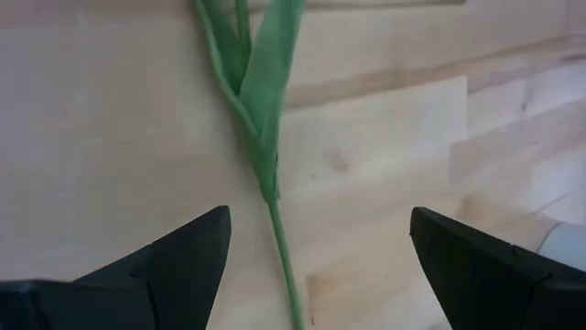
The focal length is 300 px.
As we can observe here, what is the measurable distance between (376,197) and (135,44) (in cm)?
15.0

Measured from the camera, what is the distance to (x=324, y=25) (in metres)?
0.147

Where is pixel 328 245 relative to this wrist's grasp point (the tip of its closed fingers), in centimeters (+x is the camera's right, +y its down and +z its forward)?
(0.9, 2.7, 6.3)

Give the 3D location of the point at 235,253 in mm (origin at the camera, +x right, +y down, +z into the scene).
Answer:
(-29, 42, 144)

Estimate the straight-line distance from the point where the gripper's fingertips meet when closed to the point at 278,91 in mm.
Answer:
54

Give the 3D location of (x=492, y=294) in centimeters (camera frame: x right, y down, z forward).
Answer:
(4.6, 3.0, 6.9)

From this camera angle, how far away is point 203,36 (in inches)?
4.72

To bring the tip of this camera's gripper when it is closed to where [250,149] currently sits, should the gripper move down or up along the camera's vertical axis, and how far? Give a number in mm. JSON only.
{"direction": "up", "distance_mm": 27}

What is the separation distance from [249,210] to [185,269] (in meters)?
0.073

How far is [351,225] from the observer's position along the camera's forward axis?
0.590 feet

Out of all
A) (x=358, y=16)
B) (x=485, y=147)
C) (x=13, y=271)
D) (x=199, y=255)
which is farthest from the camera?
(x=485, y=147)

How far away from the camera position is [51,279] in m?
0.111

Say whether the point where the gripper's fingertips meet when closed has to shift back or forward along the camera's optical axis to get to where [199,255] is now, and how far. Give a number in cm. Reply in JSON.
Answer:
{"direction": "back", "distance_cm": 3.1}

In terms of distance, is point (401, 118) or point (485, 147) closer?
point (401, 118)

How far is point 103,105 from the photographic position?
4.22 inches

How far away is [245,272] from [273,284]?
0.74 inches

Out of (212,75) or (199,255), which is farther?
(212,75)

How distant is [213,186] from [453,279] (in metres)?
0.098

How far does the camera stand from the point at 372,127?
0.174 meters

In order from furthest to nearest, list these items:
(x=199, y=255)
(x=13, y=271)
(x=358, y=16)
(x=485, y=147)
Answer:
(x=485, y=147) > (x=358, y=16) > (x=13, y=271) > (x=199, y=255)

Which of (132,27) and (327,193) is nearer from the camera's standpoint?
(132,27)

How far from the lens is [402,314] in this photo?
0.222m

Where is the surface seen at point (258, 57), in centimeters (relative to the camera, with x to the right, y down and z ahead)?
(-1.5, -4.4, 11.9)

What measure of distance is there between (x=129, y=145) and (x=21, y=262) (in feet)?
0.177

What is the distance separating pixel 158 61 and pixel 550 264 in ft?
0.442

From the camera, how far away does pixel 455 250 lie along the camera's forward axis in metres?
0.081

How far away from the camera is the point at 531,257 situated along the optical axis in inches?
2.66
